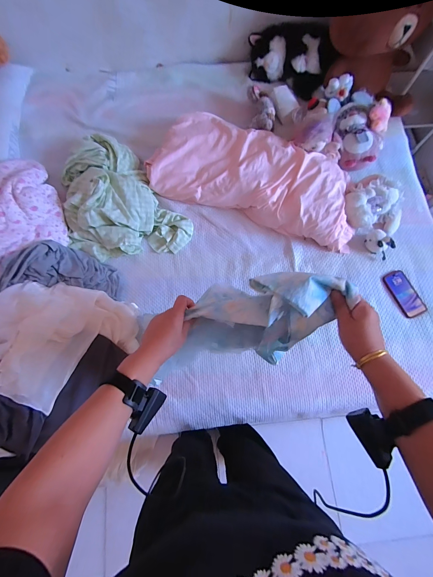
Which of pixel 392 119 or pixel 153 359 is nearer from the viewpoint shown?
pixel 153 359

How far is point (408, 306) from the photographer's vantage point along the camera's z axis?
3.183 ft

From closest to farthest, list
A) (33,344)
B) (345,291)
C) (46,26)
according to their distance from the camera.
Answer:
1. (345,291)
2. (33,344)
3. (46,26)

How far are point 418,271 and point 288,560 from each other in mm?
1110

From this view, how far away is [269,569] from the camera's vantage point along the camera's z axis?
20.0cm

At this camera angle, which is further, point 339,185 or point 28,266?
point 339,185

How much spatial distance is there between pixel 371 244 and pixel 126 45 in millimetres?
1379

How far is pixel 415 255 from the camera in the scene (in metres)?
1.028

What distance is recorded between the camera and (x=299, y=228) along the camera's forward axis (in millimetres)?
986

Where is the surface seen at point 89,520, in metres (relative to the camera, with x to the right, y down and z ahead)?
(-0.559, 1.020, 1.159)

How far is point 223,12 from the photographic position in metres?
1.119

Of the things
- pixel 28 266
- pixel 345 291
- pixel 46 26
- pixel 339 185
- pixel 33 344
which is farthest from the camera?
pixel 46 26

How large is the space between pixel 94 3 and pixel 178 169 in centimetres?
77.1

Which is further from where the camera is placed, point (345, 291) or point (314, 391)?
point (314, 391)

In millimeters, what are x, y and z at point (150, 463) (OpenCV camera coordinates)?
(-305, 812, 1224)

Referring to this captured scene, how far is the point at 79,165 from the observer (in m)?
1.036

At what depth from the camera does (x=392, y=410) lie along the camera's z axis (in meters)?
0.350

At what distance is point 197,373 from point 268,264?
479mm

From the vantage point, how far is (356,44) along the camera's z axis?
1026 mm

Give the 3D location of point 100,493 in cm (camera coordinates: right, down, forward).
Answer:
(-53.6, 94.5, 121.3)

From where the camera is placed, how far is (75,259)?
3.125ft

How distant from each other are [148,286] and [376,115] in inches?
44.60

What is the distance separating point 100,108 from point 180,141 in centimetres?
47.2
